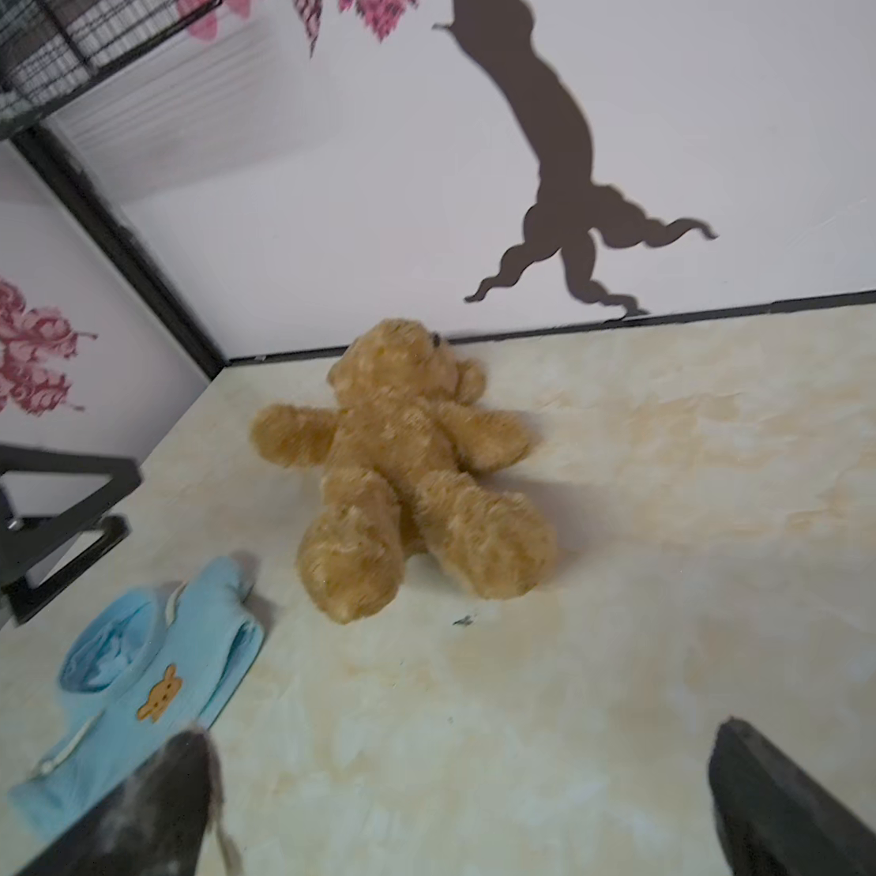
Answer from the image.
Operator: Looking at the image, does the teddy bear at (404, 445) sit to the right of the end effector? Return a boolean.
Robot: False
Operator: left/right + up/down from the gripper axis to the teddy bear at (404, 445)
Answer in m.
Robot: The in-plane displacement from the gripper axis to the teddy bear at (404, 445) amounts to 0.04 m left and 0.09 m down.
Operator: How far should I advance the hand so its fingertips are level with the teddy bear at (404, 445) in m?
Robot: In the gripper's forward direction, the gap from the tips to the teddy bear at (404, 445) measures 0.29 m.
